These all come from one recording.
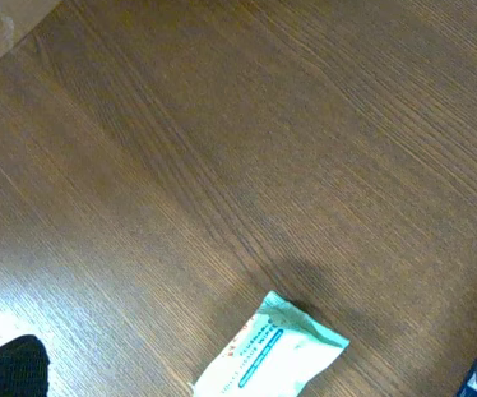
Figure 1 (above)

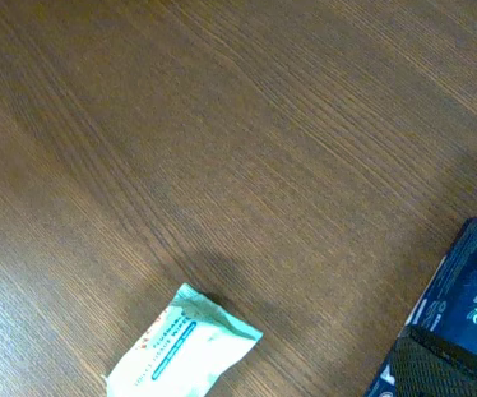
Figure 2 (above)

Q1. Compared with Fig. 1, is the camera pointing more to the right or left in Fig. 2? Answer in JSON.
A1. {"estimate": "right"}

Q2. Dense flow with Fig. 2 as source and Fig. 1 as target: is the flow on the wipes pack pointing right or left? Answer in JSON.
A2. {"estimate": "right"}

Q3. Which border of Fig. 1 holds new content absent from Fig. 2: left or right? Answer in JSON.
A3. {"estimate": "left"}

